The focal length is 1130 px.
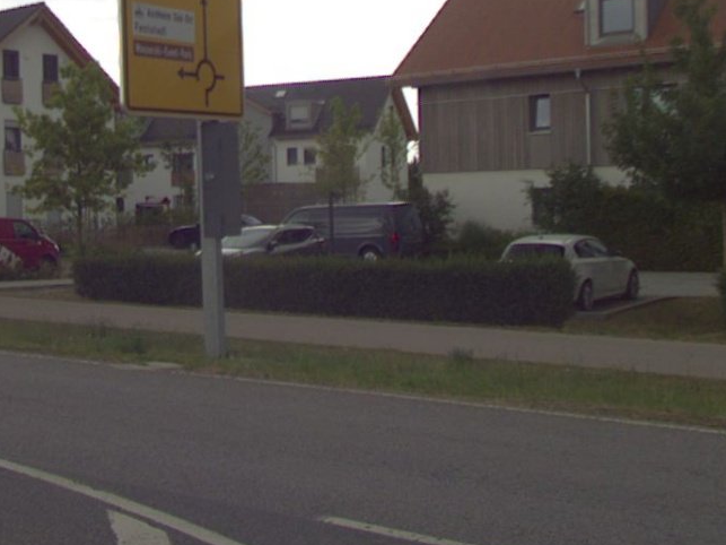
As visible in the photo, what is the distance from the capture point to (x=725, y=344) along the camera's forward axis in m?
18.0

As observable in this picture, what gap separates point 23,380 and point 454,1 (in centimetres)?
3421

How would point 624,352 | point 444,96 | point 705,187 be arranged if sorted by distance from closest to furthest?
1. point 624,352
2. point 705,187
3. point 444,96

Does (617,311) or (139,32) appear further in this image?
(617,311)

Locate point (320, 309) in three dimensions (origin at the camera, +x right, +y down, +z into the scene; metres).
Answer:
(-0.89, 0.68, 22.30)

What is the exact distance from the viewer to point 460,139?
3791 cm

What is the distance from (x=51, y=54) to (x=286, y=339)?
3158 centimetres

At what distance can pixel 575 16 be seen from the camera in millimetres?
38031

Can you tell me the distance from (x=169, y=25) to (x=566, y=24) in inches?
1019

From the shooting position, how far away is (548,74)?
35463 millimetres

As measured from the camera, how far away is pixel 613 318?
2207 centimetres

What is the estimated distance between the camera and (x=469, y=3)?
136ft

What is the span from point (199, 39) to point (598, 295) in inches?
452

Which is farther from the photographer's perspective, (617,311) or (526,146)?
(526,146)

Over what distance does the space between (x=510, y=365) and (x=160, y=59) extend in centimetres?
588

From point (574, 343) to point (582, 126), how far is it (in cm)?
1897

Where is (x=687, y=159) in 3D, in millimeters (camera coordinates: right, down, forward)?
(5496, -1956, 21260)

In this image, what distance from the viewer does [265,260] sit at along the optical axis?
23.4m

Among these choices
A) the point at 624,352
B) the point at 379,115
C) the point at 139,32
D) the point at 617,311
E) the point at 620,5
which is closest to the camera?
the point at 139,32

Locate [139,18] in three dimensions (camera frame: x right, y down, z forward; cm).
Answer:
(-270, -300, 1338)

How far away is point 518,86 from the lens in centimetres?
3684

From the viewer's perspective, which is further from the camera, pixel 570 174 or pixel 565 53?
pixel 565 53

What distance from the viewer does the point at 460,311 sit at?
2087 centimetres
